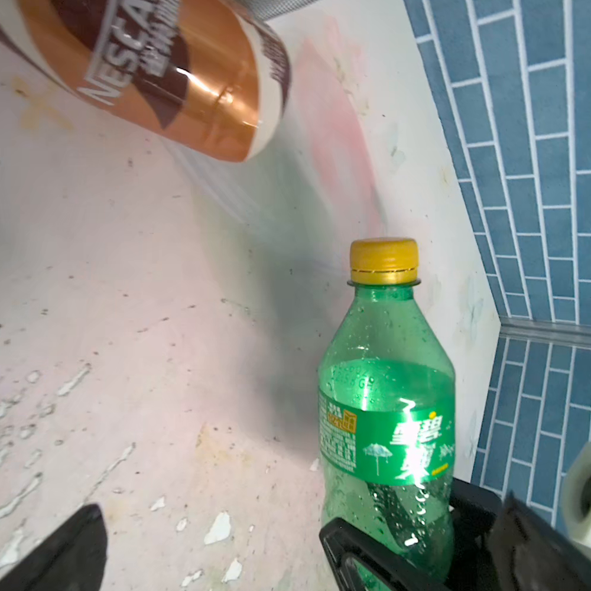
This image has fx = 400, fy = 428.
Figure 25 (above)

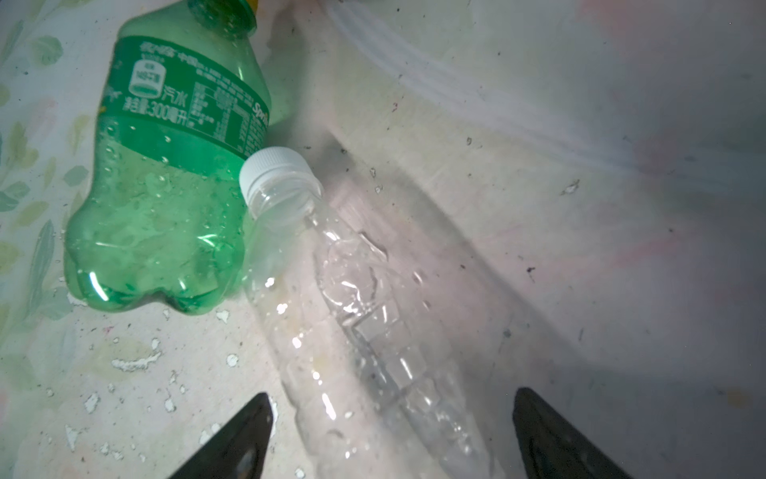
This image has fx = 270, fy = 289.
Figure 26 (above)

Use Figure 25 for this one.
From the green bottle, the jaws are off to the left as seen in the photo.
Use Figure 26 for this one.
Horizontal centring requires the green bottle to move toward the right.
